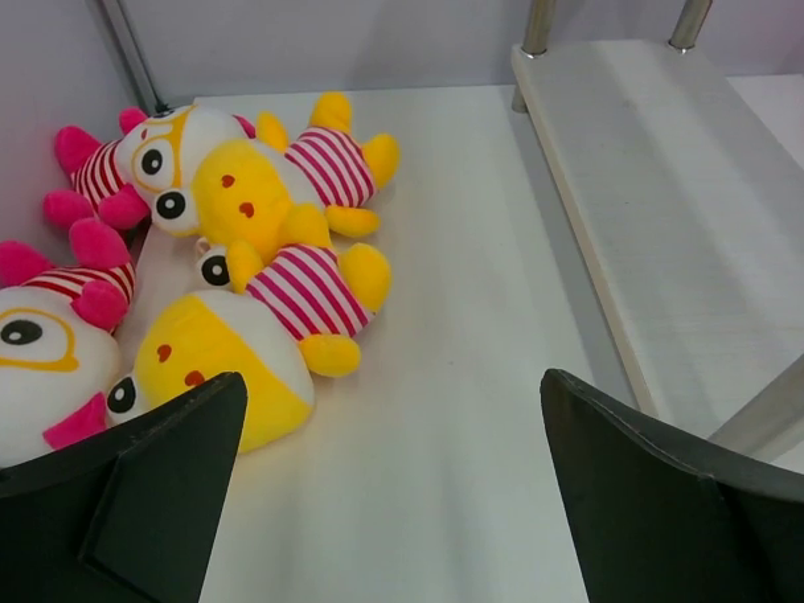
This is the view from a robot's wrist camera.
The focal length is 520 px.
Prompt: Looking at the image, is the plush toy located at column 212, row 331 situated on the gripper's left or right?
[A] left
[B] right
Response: A

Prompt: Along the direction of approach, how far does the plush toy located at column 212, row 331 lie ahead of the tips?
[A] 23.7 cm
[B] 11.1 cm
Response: B

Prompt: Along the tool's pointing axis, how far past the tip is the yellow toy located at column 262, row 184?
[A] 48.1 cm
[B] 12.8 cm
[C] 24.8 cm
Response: C

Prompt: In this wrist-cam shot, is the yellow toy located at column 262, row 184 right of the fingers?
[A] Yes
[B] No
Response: B

